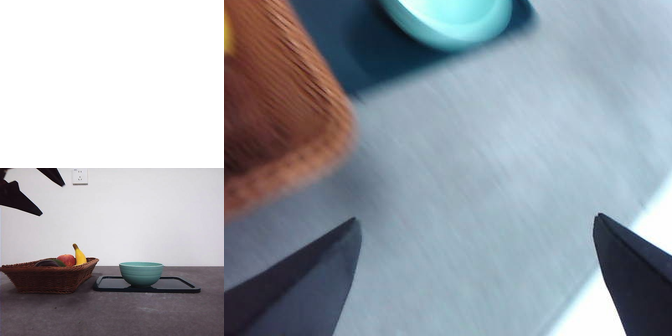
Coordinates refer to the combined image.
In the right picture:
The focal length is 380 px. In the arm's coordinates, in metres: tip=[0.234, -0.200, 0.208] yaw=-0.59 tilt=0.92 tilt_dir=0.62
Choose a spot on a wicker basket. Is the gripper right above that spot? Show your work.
Wicker basket: at (273, 119)
Spot straight below the gripper: (371, 288)
Error right in the picture: about -0.087 m
Error up in the picture: about 0.104 m
Picture right, in the arm's axes = (cos(yaw), sin(yaw)) = (cos(-0.59), sin(-0.59)) = (0.831, -0.556)
Picture up, in the arm's axes = (-sin(yaw), cos(yaw)) = (0.556, 0.831)
Move = error right * picture right + error up * picture up = -0.087 * (0.831, -0.556) + 0.104 * (0.556, 0.831) = (-0.014, 0.135) m
Goal = tip + move = (0.234, -0.200) + (-0.014, 0.135) = (0.220, -0.065) m
Length of the move = sqrt((-0.014)^2 + 0.135^2) = 0.136 m
Lined up (within 0.02 m)? 0.136 >= 0.02, so no
